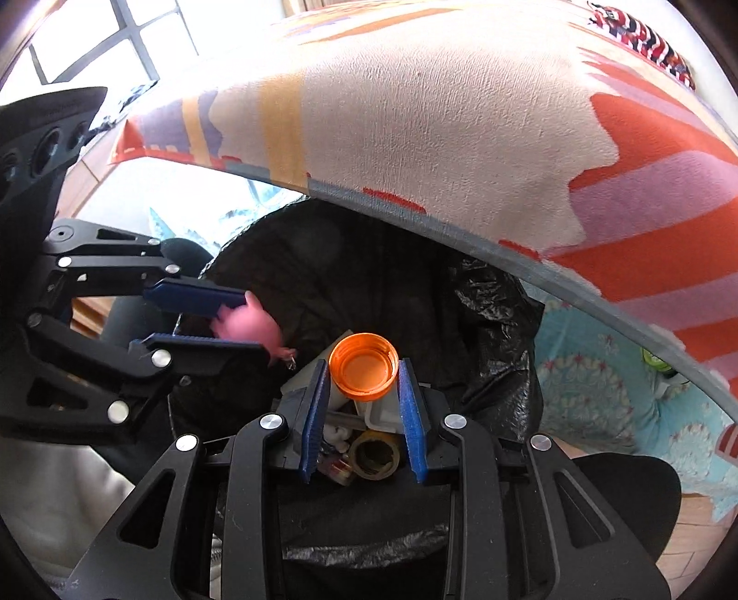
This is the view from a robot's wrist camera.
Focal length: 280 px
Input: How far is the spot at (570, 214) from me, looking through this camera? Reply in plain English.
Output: In this image, the depth of the spot at (570, 214) is roughly 6.5 cm.
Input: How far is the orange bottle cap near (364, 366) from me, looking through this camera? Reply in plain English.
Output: In this image, the depth of the orange bottle cap near (364, 366) is roughly 12.6 cm.
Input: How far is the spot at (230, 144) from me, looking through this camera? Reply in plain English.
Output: In this image, the depth of the spot at (230, 144) is roughly 12.5 cm.
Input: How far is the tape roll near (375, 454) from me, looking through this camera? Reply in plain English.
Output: In this image, the depth of the tape roll near (375, 454) is roughly 24.2 cm.
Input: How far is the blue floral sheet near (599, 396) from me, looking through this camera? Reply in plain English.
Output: In this image, the depth of the blue floral sheet near (599, 396) is roughly 22.8 cm.
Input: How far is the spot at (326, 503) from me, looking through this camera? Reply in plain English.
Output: In this image, the depth of the spot at (326, 503) is roughly 17.9 cm.
